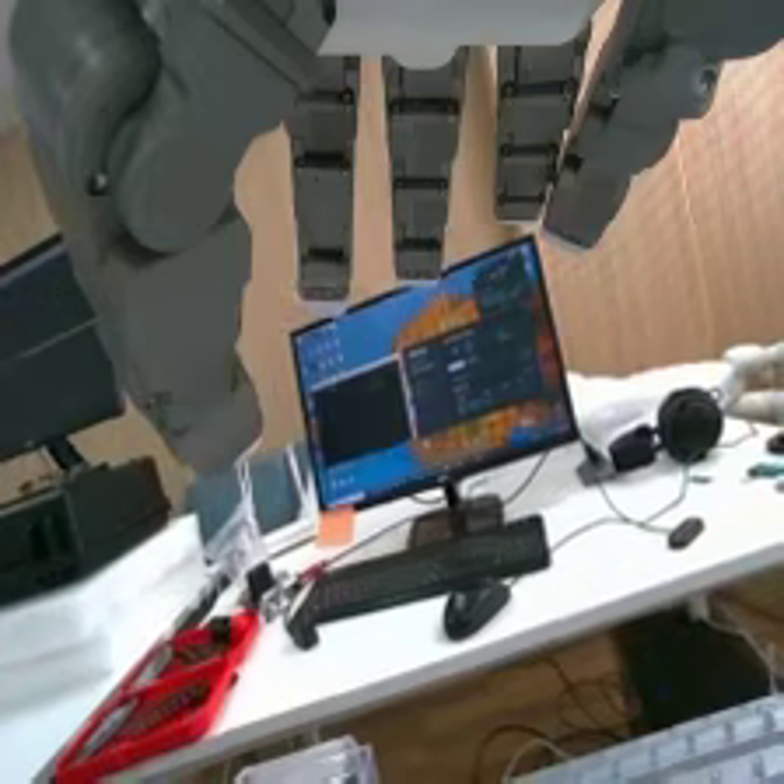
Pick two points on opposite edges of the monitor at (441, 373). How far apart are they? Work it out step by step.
Actual size ≈ 53.4 cm
Edges: (305, 418), (555, 337)
Apparent size = √((555 - 305)² + (418 - 337)²) = 263 px
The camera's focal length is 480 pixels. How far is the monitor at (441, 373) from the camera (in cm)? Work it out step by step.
Distance from the camera = focal length × actual size / apparent size = 480 × 53.4 / 263 = 97.5 cm
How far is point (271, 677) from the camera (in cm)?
70.3
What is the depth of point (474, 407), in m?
0.972
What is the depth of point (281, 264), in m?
2.649
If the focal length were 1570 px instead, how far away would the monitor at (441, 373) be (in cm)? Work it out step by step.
Distance from the camera = focal length × actual size / apparent size = 1570 × 53.4 / 263 = 318.8 cm
